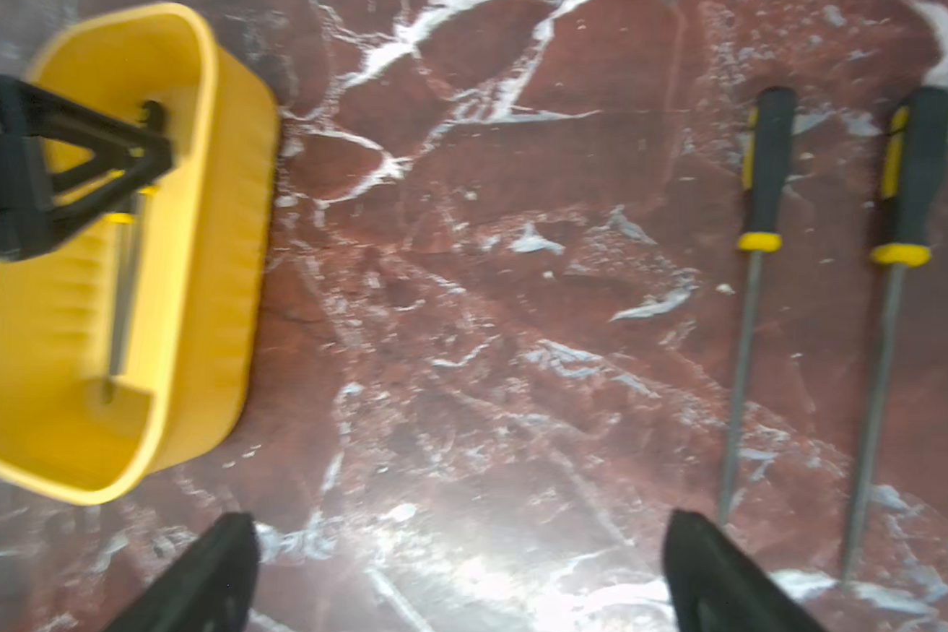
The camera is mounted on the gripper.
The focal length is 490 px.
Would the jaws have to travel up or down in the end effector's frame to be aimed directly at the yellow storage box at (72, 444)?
down

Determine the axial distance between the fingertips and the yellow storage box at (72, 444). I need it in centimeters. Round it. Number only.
15

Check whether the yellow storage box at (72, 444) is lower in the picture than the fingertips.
no

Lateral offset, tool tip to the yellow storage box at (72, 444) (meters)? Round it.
left by 0.23

